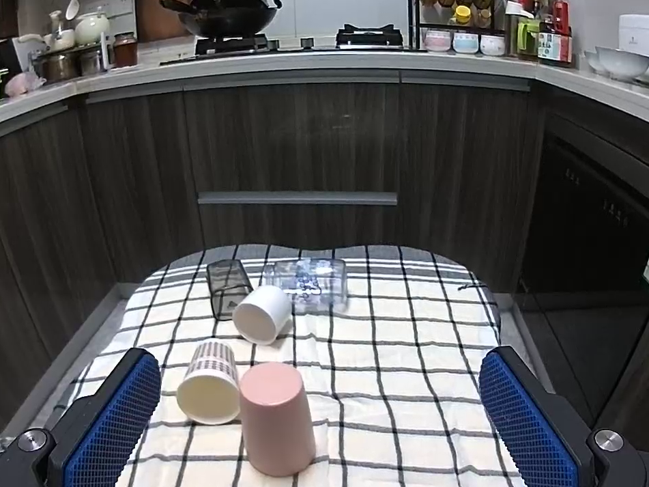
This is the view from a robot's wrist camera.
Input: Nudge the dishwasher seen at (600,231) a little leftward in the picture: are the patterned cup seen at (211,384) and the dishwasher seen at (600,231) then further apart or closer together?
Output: closer together
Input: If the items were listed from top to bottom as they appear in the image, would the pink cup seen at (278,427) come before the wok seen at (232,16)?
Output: no
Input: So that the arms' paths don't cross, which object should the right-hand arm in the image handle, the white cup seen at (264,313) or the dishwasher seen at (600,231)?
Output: the dishwasher
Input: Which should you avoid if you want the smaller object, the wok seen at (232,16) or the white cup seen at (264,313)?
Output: the wok
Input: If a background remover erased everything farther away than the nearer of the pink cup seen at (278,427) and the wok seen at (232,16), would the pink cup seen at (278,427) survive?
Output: yes
